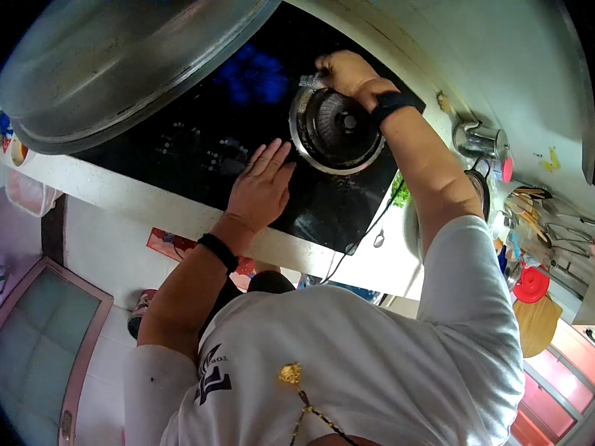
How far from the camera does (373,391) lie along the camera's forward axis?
13.3cm

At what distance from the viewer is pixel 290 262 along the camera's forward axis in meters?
0.489

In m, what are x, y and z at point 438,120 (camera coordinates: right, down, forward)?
(0.369, -0.283, 0.482)

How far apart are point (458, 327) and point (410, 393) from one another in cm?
7.1

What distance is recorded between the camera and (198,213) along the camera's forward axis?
0.388 meters

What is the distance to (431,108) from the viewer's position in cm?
46.1

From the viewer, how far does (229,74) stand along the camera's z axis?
0.317 metres

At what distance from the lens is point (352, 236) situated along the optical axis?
1.671 ft

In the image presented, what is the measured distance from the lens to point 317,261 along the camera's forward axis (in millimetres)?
513

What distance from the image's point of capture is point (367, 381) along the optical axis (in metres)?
0.143

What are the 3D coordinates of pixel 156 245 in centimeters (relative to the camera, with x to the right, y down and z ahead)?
(-78.2, 11.1, 108.7)

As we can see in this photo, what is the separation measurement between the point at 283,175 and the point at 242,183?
7.0 cm

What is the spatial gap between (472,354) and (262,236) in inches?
15.79

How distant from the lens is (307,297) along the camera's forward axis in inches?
10.36

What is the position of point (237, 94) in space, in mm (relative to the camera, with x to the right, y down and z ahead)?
(-103, -220, 336)

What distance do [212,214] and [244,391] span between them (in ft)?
1.025

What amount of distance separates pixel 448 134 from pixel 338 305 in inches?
22.74
